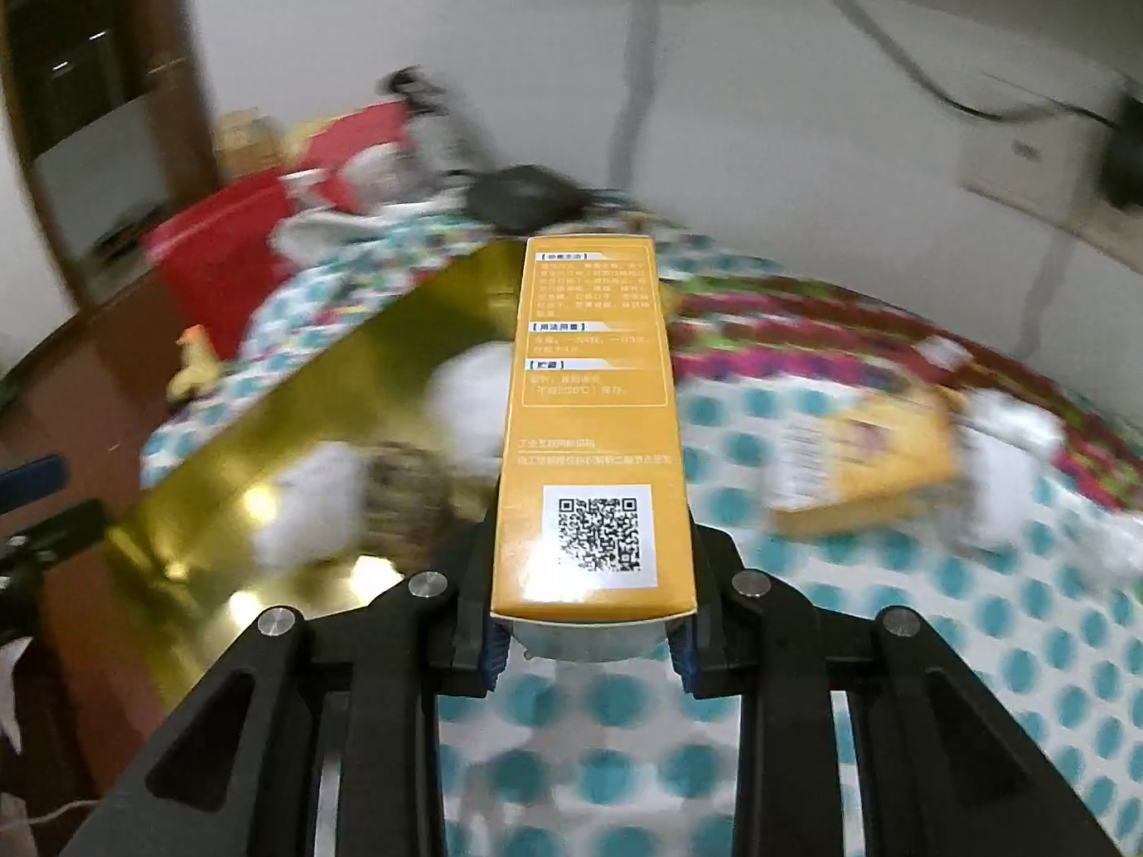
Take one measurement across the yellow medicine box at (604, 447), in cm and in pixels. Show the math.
Real size ≈ 3.0 cm
Endpoints: (505, 447), (680, 447)
Apparent size = 680 - 505 = 175 px
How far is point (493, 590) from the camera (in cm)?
7.2
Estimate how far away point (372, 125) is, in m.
0.574
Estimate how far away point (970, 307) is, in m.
0.320
